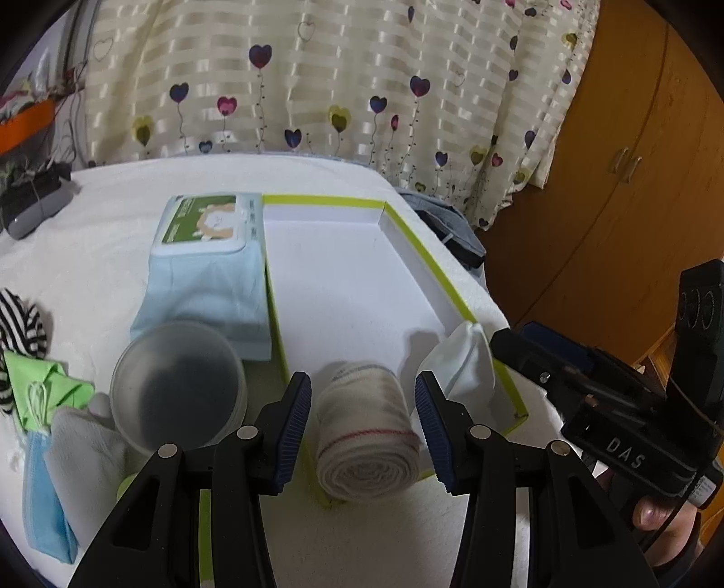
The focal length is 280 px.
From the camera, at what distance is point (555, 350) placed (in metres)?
0.157

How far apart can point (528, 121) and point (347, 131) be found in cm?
57.0

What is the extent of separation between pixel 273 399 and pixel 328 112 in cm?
67.0

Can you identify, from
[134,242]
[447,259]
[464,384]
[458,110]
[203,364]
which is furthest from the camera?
[458,110]

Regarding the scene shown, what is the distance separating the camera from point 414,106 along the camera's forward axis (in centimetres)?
63.8

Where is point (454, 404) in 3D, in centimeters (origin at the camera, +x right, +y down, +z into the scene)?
(3.3, 3.5, 9.1)

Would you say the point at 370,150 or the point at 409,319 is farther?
the point at 370,150

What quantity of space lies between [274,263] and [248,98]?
525 mm

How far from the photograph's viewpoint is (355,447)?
9.5cm

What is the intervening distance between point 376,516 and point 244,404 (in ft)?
0.341

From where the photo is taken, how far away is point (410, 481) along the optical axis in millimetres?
106

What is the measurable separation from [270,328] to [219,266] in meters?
0.049

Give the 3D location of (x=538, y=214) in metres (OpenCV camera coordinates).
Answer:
(0.611, -0.321, 0.790)

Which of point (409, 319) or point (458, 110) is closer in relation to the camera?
point (409, 319)

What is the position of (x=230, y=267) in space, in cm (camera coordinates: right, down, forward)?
(-7.7, -2.3, 14.9)

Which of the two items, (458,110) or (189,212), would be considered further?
(458,110)

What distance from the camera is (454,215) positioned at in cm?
70.8

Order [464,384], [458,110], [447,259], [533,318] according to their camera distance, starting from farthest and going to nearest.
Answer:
[533,318]
[458,110]
[447,259]
[464,384]

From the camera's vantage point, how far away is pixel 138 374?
96 millimetres

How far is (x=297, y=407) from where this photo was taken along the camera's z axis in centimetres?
9.6

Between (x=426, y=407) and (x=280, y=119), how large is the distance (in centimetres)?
65.4

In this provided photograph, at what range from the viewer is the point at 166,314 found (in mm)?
129

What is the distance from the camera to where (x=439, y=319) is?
10.07 inches
